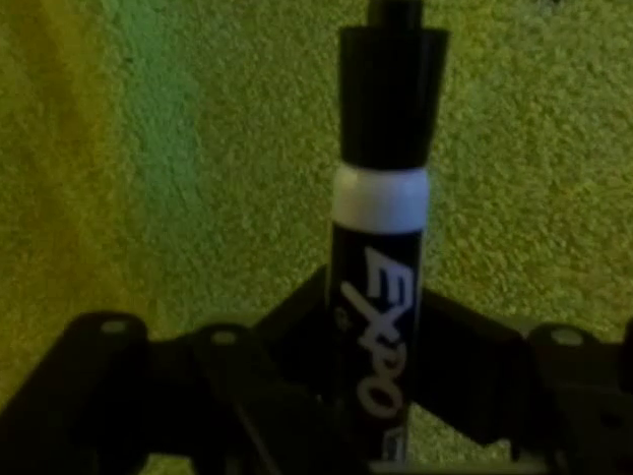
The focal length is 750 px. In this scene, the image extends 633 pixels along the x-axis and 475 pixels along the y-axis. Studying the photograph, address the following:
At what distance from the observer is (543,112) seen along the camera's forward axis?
0.18m

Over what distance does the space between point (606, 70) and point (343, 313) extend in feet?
0.31

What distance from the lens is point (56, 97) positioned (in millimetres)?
185

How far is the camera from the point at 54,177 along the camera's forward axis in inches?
7.49

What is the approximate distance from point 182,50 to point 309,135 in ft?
0.13

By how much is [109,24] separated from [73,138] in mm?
31

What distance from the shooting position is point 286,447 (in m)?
0.10

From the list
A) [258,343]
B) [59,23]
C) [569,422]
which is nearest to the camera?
[569,422]

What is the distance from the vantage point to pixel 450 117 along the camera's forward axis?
0.19 metres

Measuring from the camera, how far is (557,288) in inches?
7.48

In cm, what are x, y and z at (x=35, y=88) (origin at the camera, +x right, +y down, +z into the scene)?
(-7.3, -3.9, 18.6)

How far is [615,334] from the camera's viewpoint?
19.1cm

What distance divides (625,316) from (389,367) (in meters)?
0.08

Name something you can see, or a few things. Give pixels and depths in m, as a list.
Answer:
- yellow-green towel [575, 182]: 0.187 m
- black marker [380, 202]: 0.130 m

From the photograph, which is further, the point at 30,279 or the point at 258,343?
the point at 30,279

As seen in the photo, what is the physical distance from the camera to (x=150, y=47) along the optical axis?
0.18m

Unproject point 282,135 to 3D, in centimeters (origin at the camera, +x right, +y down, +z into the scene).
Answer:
(-0.9, -2.6, 18.8)
